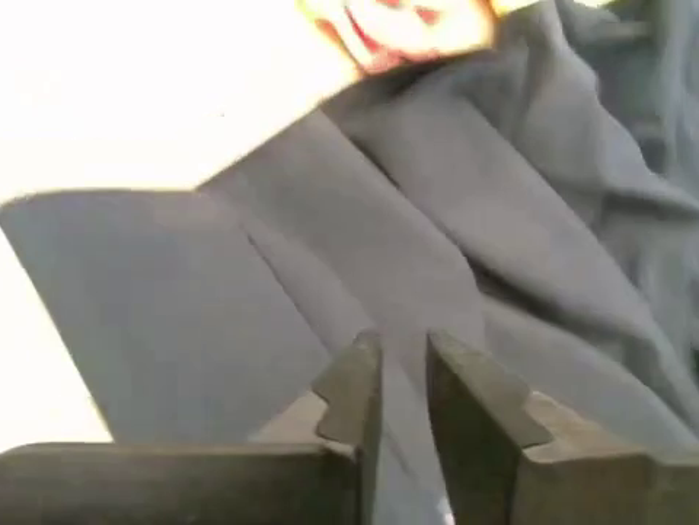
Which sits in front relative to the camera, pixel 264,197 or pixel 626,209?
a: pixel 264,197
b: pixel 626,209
a
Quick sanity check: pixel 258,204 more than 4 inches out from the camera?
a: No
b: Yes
b
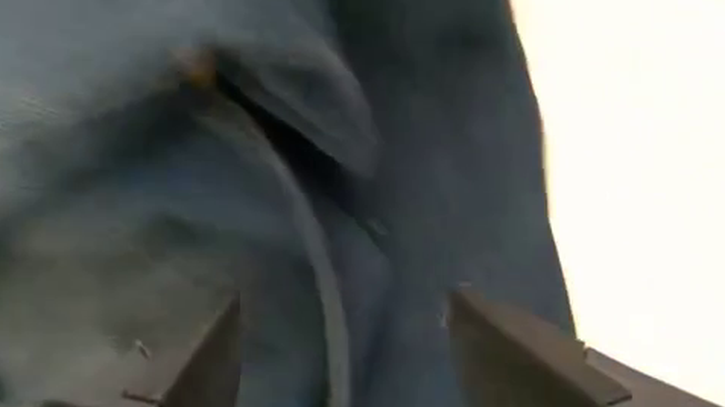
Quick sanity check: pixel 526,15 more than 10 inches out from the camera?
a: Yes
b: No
b
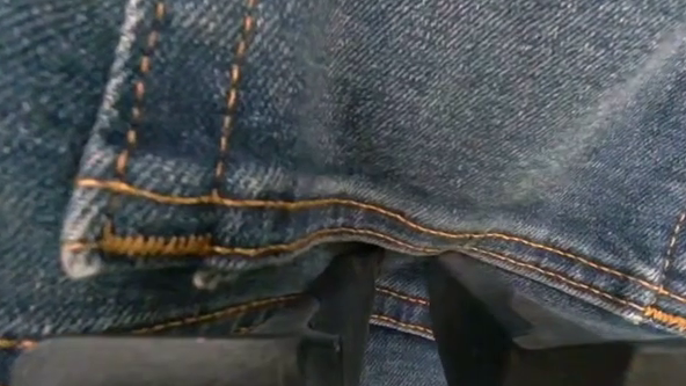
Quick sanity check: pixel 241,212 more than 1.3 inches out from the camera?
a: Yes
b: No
a
